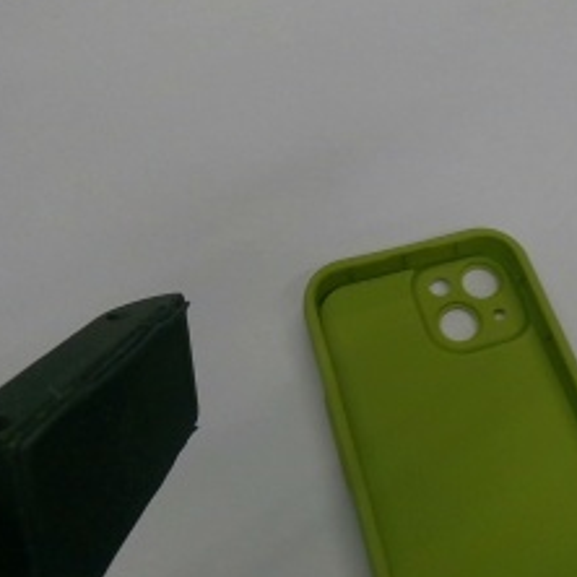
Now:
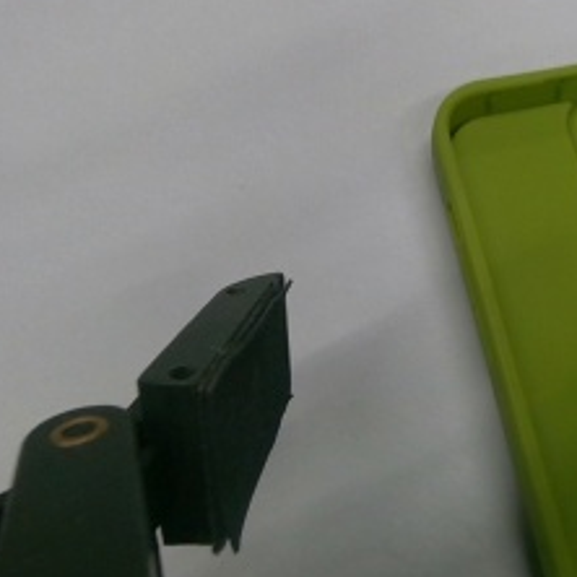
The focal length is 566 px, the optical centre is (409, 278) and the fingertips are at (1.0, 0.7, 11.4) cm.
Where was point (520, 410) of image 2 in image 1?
[367, 518]
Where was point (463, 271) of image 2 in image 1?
[326, 406]
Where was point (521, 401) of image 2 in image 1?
[368, 512]
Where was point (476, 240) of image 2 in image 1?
[335, 387]
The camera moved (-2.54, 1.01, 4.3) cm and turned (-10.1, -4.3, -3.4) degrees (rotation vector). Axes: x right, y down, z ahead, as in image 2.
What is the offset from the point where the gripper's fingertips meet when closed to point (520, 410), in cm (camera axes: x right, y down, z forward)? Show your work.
Same point in image 1: (367, 518)
Lens distortion: small
Without the rotation = (367, 518) rotated by (10.1, 4.3, 3.4) degrees = (400, 405)
Disparity in x = 400 − 520 = -120 px
Pixels from centre = 400 − 409 = -9 px
Depth = (focal length × move right − pixels from centre × move ahead) / disparity = (566 × (-2.54) − (-9) × 4.3) / (-120) = (-1437.64 − (-38.7)) / (-120) = -1398.94 / (-120) = 11.7 cm
Right of the camera = (x − centre x) × depth / focal length = (520 − 409) × 11.7 / 566 = 2.3 cm
Down from the camera = (y − centre y) × depth / focal length = (410 − 278) × 11.7 / 566 = 2.7 cm
From the fingertips = (right, down, depth) − fingertips = (2.3, 2.7, 11.7) − (1.0, 0.7, 11.4) = (1.3, 2.0, 0.3) cm
Would closing now pinch that exact spot? no
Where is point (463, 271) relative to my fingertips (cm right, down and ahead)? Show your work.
Same point in image 1: (326, 406)
Lens distortion: small
Without the rotation = (326, 406) rotated by (10.1, 4.3, 3.4) degrees = (366, 300)
Disparity in x = 366 − 463 = -97 px
Pixels from centre = 366 − 409 = -43 px
Depth = (focal length × move right − pixels from centre × move ahead) / disparity = (566 × (-2.54) − (-43) × 4.3) / (-97) = (-1437.64 − (-184.9)) / (-97) = -1252.74 / (-97) = 12.9 cm
Right of the camera = (x − centre x) × depth / focal length = (463 − 409) × 12.9 / 566 = 1.2 cm
Down from the camera = (y − centre y) × depth / focal length = (271 − 278) × 12.9 / 566 = -0.2 cm
From the fingertips = (right, down, depth) − fingertips = (1.2, -0.2, 12.9) − (1.0, 0.7, 11.4) = (0.2, -0.9, 1.5) cm
Would closing now pinch that exact spot? no
